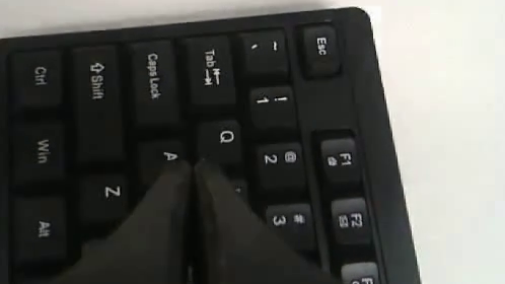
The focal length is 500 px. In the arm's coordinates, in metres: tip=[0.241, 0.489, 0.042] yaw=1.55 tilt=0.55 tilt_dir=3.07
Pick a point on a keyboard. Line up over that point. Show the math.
Keyboard: at (66, 125)
Where the gripper would land: (181, 209)
Error right in the image ≈ -0.039 m
Error up in the image ≈ 0.027 m
Image right, in the arm's axes = (cos(yaw), sin(yaw)) = (cos(1.55), sin(1.55)) = (0.021, 1.000)
Image up, in the arm's axes = (-sin(yaw), cos(yaw)) = (-1.000, 0.021)
Move = error right × image right + error up × image up = -0.039 × (0.021, 1.000) + 0.027 × (-1.000, 0.021) = (-0.028, -0.038) m
Goal = tip + move = (0.241, 0.489) + (-0.028, -0.038) = (0.213, 0.451) m
Length of the move = √((-0.028)² + (-0.038)²) = 0.047 m
Lined up to begin with (within 0.02 m)? 0.047 ≥ 0.02, so no
